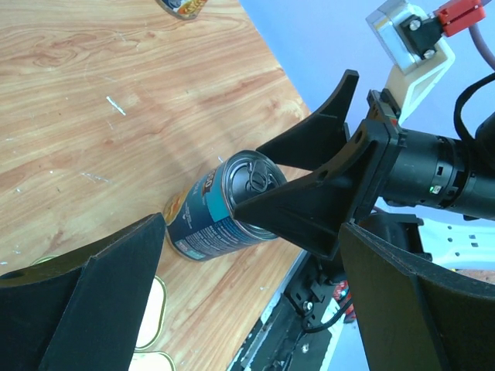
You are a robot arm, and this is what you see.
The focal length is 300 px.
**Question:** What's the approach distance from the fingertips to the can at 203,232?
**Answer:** Around 62 millimetres.

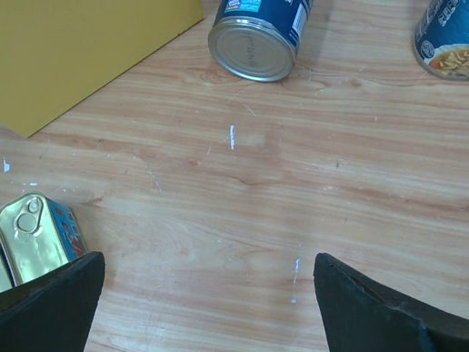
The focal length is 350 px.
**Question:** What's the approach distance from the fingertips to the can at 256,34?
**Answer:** Around 229 millimetres.

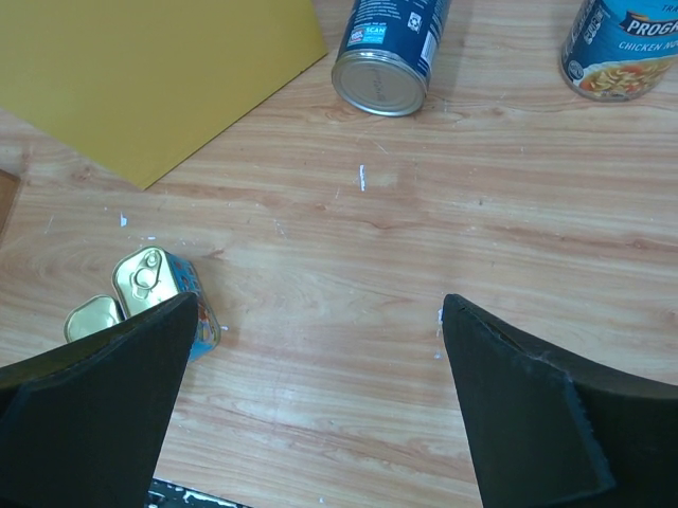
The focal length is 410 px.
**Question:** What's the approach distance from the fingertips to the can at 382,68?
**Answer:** Around 240 millimetres.

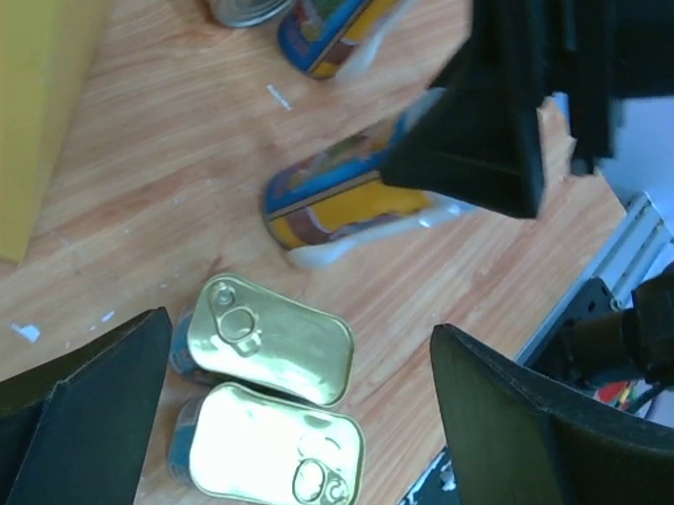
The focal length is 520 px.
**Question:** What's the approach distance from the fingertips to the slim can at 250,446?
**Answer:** Around 15 millimetres.

